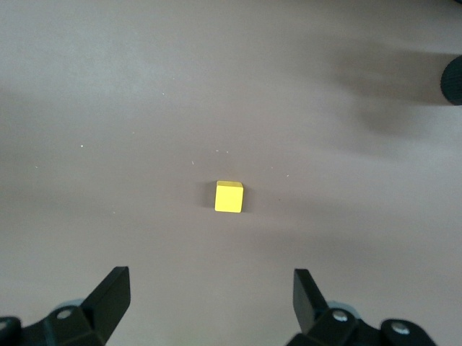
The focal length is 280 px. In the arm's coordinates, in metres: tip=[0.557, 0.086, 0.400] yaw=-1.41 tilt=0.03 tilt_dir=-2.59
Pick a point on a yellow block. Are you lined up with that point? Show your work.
Yellow block: pixel (229, 191)
Going straight down, the gripper lands at: (222, 174)
Gap right in the picture: about 0.013 m
Gap up in the picture: about -0.025 m
Picture right, in the arm's axes = (cos(yaw), sin(yaw)) = (cos(-1.41), sin(-1.41)) = (0.160, -0.987)
Picture up, in the arm's axes = (-sin(yaw), cos(yaw)) = (0.987, 0.160)
Move = gap right * picture right + gap up * picture up = 0.013 * (0.160, -0.987) + (-0.025) * (0.987, 0.160) = (-0.023, -0.017) m
Goal = tip + move = (0.557, 0.086) + (-0.023, -0.017) = (0.534, 0.069) m
Distance to move = sqrt((-0.023)^2 + (-0.017)^2) = 0.029 m
Lined up (within 0.02 m)? 0.029 >= 0.02, so no
